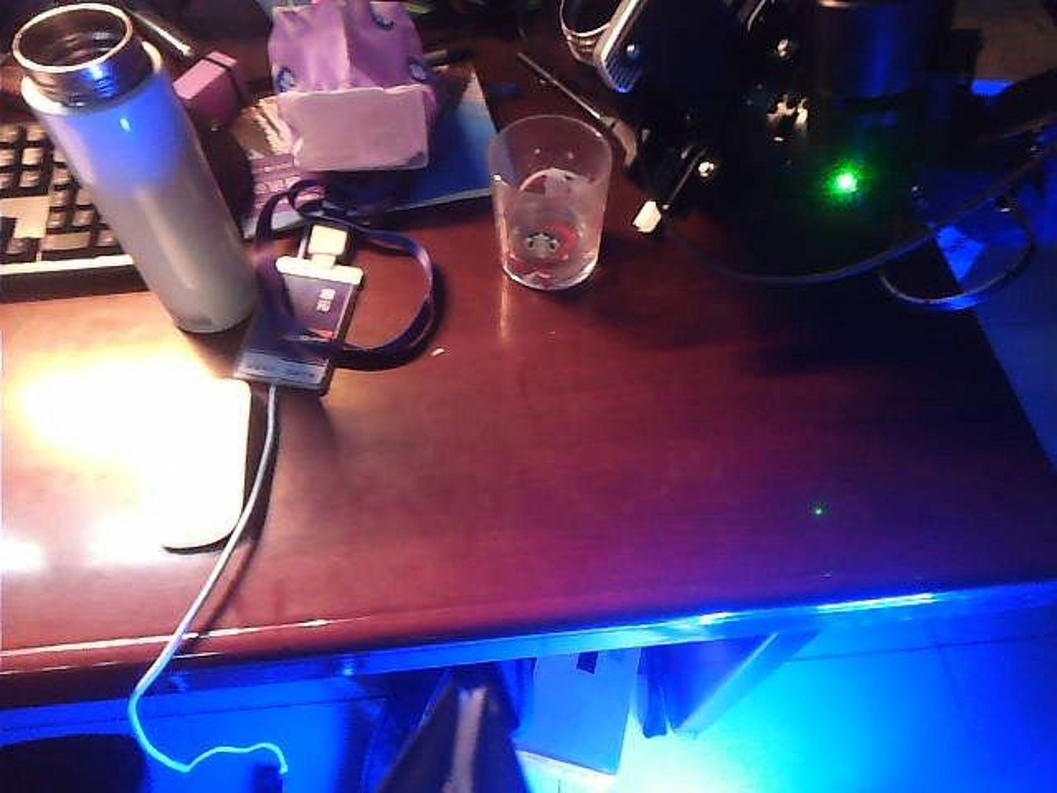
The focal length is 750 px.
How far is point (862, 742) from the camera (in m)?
1.20
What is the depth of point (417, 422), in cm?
47.7
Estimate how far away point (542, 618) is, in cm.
41.6
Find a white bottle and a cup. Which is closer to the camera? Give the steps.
White bottle: pixel (96, 86), depth ≈ 35.8 cm
Cup: pixel (549, 161), depth ≈ 51.2 cm
Comparison: 35.8 < 51.2
Closer: white bottle
